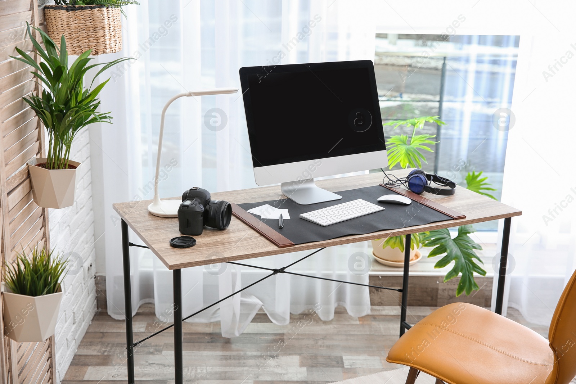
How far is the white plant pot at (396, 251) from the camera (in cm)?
286.1
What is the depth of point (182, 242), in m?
1.528
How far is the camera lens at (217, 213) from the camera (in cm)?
162.6
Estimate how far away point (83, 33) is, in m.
1.787
